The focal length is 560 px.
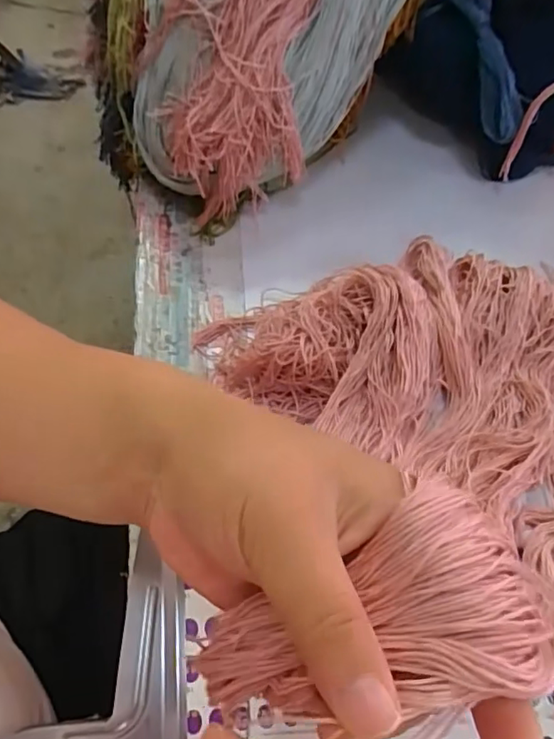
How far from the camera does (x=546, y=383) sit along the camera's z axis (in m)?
0.39

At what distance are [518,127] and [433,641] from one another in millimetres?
427

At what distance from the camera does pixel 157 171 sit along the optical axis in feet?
1.53

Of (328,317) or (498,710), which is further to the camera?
(328,317)

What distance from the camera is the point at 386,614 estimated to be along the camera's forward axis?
0.494ft

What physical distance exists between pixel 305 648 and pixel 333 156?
0.45 m

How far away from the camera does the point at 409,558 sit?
0.496 ft

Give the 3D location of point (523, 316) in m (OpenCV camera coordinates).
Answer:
(0.165, -0.033, 0.389)

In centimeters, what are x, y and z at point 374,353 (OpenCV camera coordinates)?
(6.4, -0.8, 37.5)

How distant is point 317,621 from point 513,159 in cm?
44.5

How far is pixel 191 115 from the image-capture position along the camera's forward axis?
1.374 ft

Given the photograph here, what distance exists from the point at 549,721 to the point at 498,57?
1.449ft

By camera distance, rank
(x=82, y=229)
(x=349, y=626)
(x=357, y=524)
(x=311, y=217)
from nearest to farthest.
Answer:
(x=349, y=626)
(x=357, y=524)
(x=311, y=217)
(x=82, y=229)

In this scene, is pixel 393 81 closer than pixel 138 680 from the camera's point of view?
No

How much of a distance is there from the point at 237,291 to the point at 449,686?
0.35 meters

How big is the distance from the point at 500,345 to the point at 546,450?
7.8 centimetres

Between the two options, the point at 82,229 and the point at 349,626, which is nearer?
the point at 349,626

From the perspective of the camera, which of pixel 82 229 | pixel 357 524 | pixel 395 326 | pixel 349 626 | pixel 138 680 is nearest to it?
pixel 349 626

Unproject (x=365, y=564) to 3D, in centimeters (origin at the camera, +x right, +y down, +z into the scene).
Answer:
(2.6, 5.7, 15.9)

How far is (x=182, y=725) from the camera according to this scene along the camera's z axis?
0.943 ft

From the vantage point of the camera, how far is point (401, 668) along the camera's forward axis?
0.14 metres

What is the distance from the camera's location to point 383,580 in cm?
15.4

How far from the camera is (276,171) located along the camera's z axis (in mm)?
472
